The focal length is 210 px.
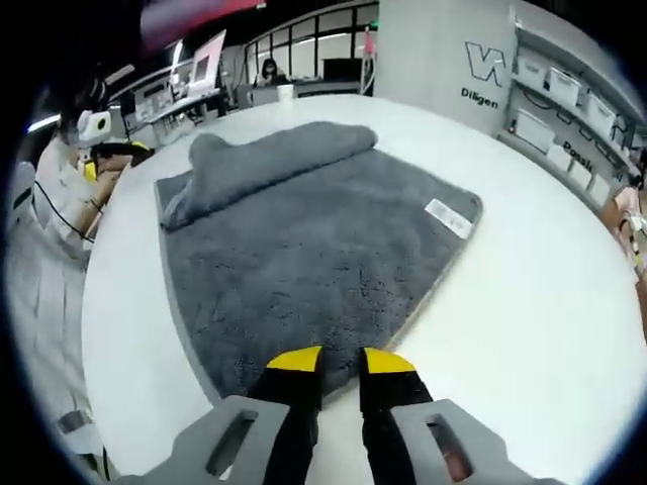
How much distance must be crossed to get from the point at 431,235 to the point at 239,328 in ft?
0.595

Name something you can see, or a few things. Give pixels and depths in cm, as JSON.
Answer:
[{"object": "towel", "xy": [303, 254], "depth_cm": 17.4}, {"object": "white label", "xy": [447, 215], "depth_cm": 21.1}]

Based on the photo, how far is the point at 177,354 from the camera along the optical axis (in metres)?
0.114

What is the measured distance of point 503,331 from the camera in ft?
0.421

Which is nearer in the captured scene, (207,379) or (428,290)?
(207,379)

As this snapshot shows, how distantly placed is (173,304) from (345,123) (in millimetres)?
520

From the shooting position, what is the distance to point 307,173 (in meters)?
0.269

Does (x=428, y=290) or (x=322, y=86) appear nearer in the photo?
(x=428, y=290)

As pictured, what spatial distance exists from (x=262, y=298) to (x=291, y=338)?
3.8 centimetres

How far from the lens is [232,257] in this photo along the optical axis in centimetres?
17.0

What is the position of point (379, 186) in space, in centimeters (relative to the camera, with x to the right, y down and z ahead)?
(5.3, -7.8, 24.6)

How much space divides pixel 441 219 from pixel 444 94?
8.704 ft

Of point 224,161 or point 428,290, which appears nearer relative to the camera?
point 428,290

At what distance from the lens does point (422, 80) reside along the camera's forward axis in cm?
181.3

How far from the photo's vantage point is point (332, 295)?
14.8 cm

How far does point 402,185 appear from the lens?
250mm

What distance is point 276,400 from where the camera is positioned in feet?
0.200

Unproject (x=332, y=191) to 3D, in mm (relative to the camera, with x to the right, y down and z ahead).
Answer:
(-4, -68, 238)
